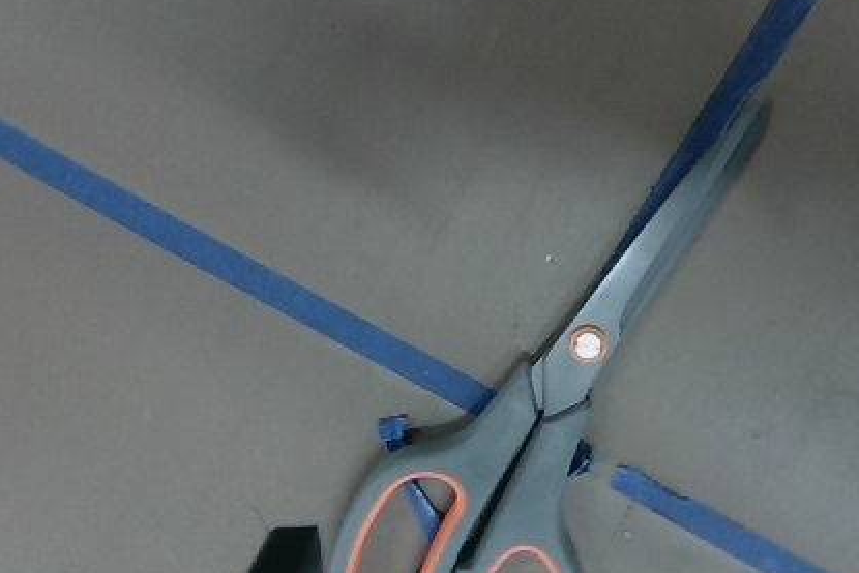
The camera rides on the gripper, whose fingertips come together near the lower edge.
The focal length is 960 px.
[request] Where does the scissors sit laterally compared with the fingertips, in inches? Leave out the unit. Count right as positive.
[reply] -0.9
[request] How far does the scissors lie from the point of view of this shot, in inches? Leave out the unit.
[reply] 10.5
